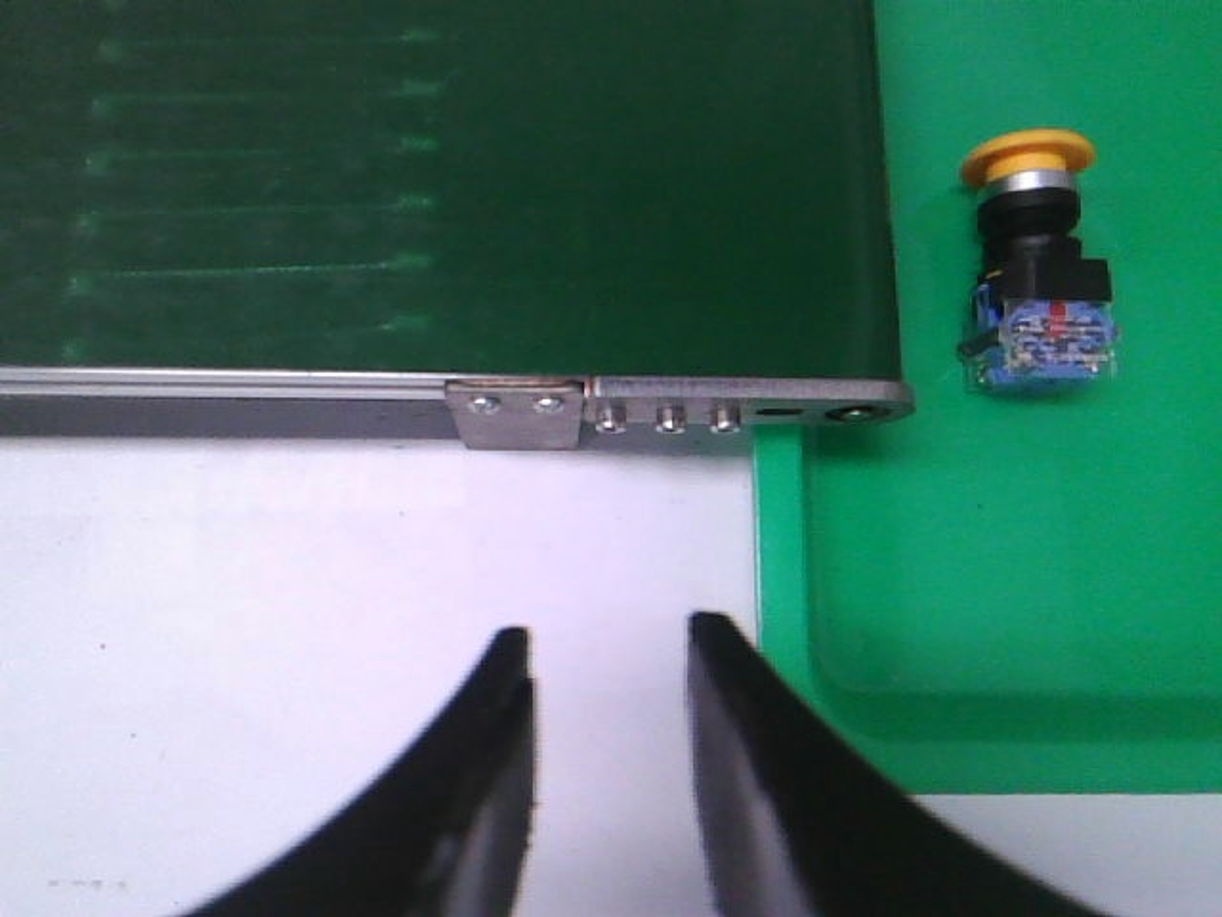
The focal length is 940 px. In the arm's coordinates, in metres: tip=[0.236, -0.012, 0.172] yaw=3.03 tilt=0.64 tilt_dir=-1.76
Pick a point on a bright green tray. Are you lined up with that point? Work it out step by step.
Bright green tray: at (993, 554)
Going straight down, the gripper lands at: (597, 704)
Gap right in the picture ≈ 0.122 m
Gap up in the picture ≈ 0.042 m
Picture right, in the arm's axes = (cos(yaw), sin(yaw)) = (cos(3.03), sin(3.03)) = (-0.994, 0.111)
Picture up, in the arm's axes = (-sin(yaw), cos(yaw)) = (-0.111, -0.994)
Move = gap right · picture right + gap up · picture up = 0.122 · (-0.994, 0.111) + 0.042 · (-0.111, -0.994) = (-0.126, -0.028) m
Target = tip + move = (0.236, -0.012) + (-0.126, -0.028) = (0.110, -0.040) m
Distance to move = √((-0.126)² + (-0.028)²) = 0.129 m
Lined up (within 0.02 m)? 0.129 ≥ 0.02, so no
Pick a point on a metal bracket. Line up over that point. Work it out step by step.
Metal bracket: at (669, 409)
Going straight down, the gripper lands at: (597, 704)
Gap right in the picture ≈ 0.017 m
Gap up in the picture ≈ 0.068 m
Picture right, in the arm's axes = (cos(yaw), sin(yaw)) = (cos(3.03), sin(3.03)) = (-0.994, 0.111)
Picture up, in the arm's axes = (-sin(yaw), cos(yaw)) = (-0.111, -0.994)
Move = gap right · picture right + gap up · picture up = 0.017 · (-0.994, 0.111) + 0.068 · (-0.111, -0.994) = (-0.024, -0.066) m
Target = tip + move = (0.236, -0.012) + (-0.024, -0.066) = (0.212, -0.078) m
Distance to move = √((-0.024)² + (-0.066)²) = 0.070 m
Lined up before the move (within 0.02 m)? 0.070 ≥ 0.02, so no
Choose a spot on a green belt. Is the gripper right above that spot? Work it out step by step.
Green belt: at (442, 182)
Going straight down, the gripper lands at: (597, 704)
Gap right in the picture ≈ -0.038 m
Gap up in the picture ≈ 0.123 m
Picture right, in the arm's axes = (cos(yaw), sin(yaw)) = (cos(3.03), sin(3.03)) = (-0.994, 0.111)
Picture up, in the arm's axes = (-sin(yaw), cos(yaw)) = (-0.111, -0.994)
Move = gap right · picture right + gap up · picture up = -0.038 · (-0.994, 0.111) + 0.123 · (-0.111, -0.994) = (0.024, -0.126) m
Target = tip + move = (0.236, -0.012) + (0.024, -0.126) = (0.260, -0.138) m
Distance to move = √(0.024² + (-0.126)²) = 0.128 m
Lined up (within 0.02 m)? 0.128 ≥ 0.02, so no
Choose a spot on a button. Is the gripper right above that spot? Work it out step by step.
Button: at (1032, 268)
Going straight down, the gripper lands at: (597, 704)
Gap right in the picture ≈ 0.130 m
Gap up in the picture ≈ 0.121 m
Picture right, in the arm's axes = (cos(yaw), sin(yaw)) = (cos(3.03), sin(3.03)) = (-0.994, 0.111)
Picture up, in the arm's axes = (-sin(yaw), cos(yaw)) = (-0.111, -0.994)
Move = gap right · picture right + gap up · picture up = 0.130 · (-0.994, 0.111) + 0.121 · (-0.111, -0.994) = (-0.143, -0.106) m
Target = tip + move = (0.236, -0.012) + (-0.143, -0.106) = (0.093, -0.118) m
Distance to move = √((-0.143)² + (-0.106)²) = 0.178 m
Lined up (within 0.02 m)? 0.178 ≥ 0.02, so no
